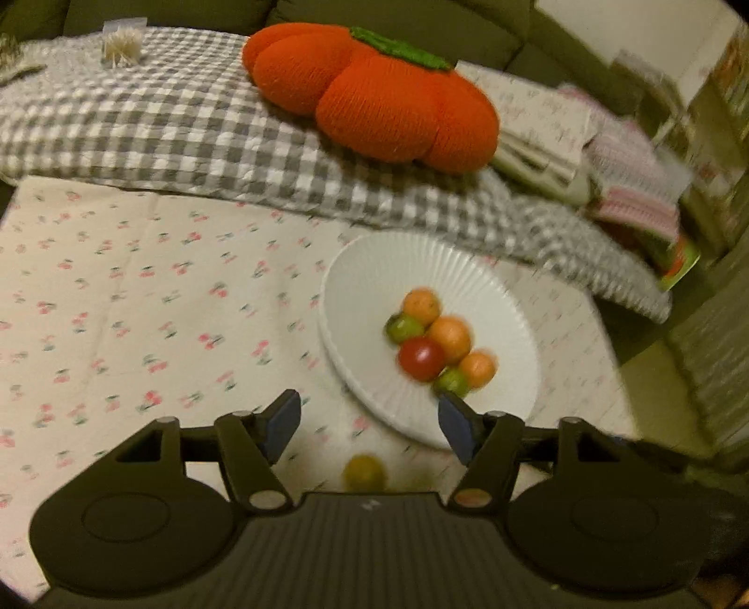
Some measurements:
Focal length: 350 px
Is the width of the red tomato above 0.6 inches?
yes
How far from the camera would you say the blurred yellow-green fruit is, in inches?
8 inches
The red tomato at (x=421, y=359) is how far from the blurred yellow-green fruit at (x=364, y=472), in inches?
4 inches
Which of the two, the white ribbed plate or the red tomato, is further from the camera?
the white ribbed plate
